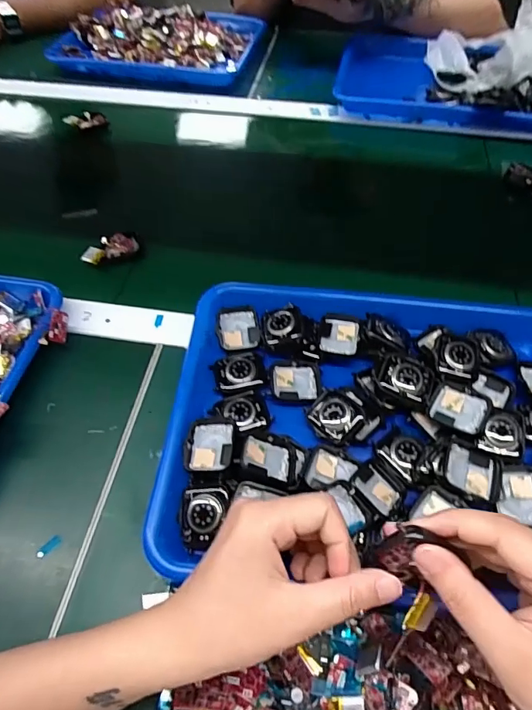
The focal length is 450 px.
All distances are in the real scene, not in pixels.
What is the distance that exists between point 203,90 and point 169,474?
0.69 m

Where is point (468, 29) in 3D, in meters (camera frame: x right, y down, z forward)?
(0.335, -0.538, 0.752)

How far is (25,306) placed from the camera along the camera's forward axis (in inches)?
17.13

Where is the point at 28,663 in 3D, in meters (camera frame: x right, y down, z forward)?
(-0.122, 0.158, 0.233)

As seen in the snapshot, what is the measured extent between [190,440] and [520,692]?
23.2 cm

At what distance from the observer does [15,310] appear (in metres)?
0.43

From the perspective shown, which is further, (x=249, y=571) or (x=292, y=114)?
(x=292, y=114)

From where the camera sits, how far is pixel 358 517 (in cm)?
30.8

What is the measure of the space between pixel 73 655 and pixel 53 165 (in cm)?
124.9

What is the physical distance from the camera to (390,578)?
0.23m

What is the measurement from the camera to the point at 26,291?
17.34 inches

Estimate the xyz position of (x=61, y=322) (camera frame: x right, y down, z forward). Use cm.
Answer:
(-18.5, -2.9, 41.2)

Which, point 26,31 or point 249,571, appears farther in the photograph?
point 26,31

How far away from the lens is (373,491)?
320mm

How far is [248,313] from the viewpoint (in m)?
0.41

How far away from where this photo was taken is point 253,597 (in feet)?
0.72

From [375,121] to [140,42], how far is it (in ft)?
1.41

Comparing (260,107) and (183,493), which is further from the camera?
(260,107)

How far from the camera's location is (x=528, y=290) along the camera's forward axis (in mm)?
1786

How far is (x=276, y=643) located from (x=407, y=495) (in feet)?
0.48

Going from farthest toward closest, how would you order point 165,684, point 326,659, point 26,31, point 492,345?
point 26,31 → point 492,345 → point 326,659 → point 165,684

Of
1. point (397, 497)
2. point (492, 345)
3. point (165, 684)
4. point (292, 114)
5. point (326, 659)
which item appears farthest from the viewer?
point (292, 114)

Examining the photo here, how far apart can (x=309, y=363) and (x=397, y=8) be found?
26.96 inches
